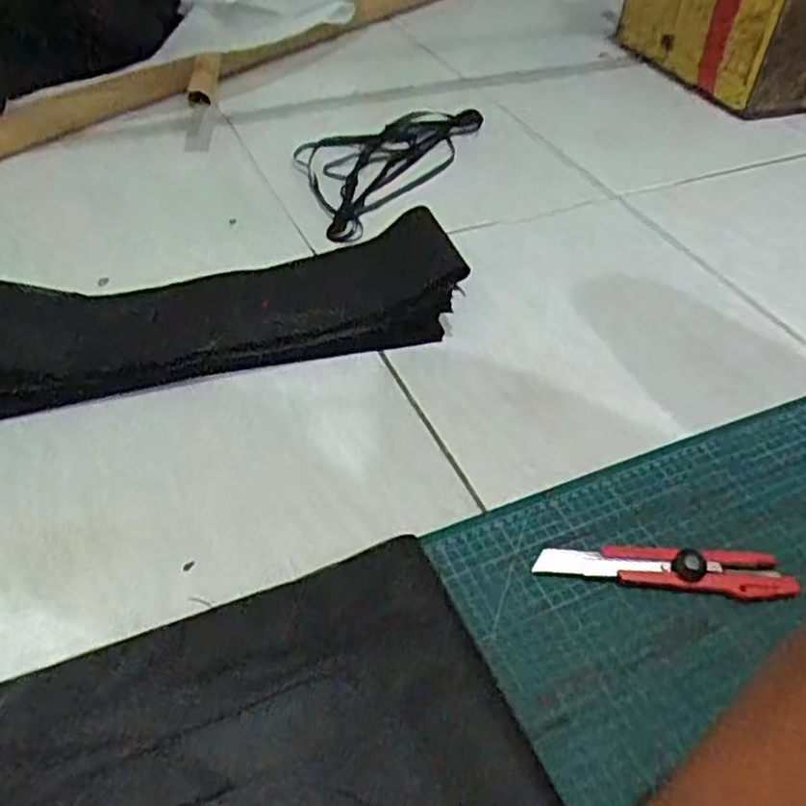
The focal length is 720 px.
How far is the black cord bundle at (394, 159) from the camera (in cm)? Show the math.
Edge pixels: (312, 193), (484, 119)
Physical span parallel to the image plane ~ 24.3 cm
Apparent span = sqrt((484 - 312)**2 + (193 - 119)**2) = 187 px
Depth = focal length * physical span / apparent span = 720 * 24.3 / 187 = 93.6 cm
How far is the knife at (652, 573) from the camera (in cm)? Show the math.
Edge pixels: (537, 556), (800, 583)
Physical span parallel to the image plane ~ 18.9 cm
Apparent span = sqrt((800 - 537)**2 + (583 - 556)**2) = 264 px
Depth = focal length * physical span / apparent span = 720 * 18.9 / 264 = 51.5 cm
